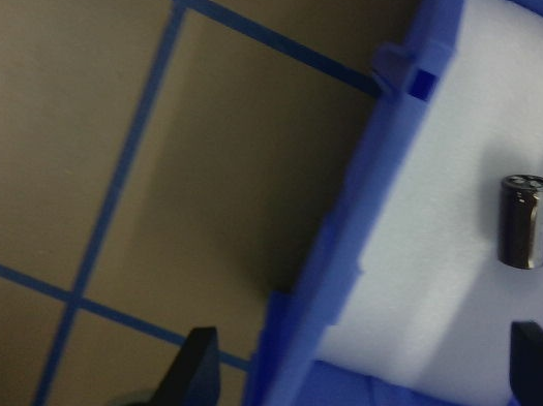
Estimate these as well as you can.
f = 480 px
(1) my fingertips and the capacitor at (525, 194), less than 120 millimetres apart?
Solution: no
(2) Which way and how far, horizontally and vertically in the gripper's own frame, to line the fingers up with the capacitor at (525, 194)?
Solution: right: 116 millimetres, up: 21 millimetres
